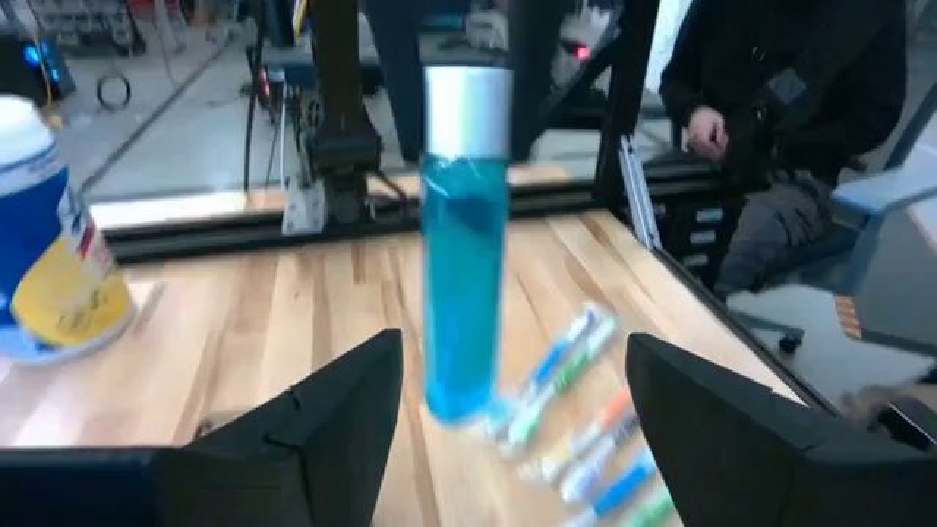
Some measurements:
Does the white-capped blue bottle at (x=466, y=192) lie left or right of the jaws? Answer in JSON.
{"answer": "left"}

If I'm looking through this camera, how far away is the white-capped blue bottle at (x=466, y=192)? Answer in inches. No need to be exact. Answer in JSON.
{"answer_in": 5}

